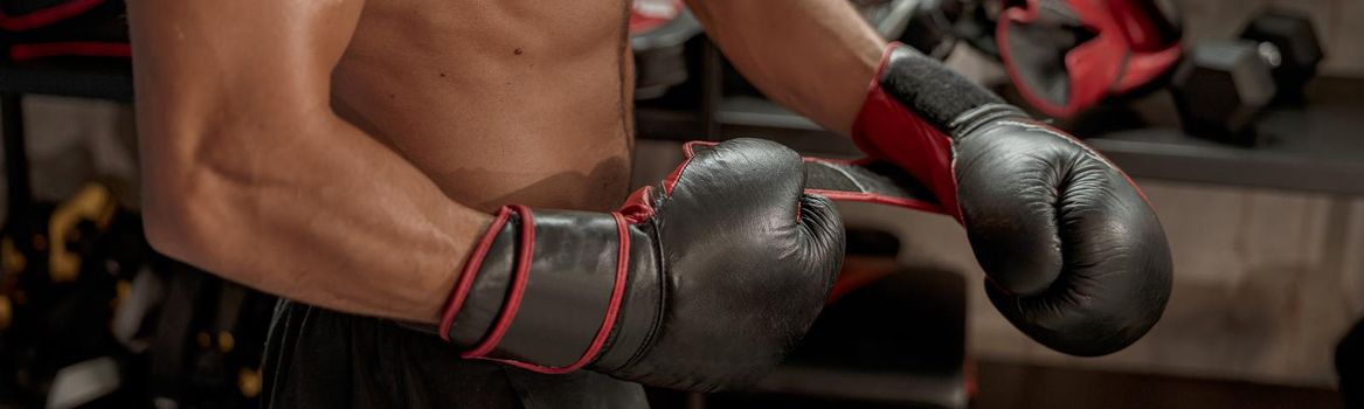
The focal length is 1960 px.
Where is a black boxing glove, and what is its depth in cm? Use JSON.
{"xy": [658, 276], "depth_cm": 123.1}
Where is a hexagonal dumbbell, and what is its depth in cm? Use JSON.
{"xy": [1246, 75], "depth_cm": 217.8}
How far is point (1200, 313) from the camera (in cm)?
275.4
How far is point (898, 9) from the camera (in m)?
2.200
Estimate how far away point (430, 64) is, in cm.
134.6
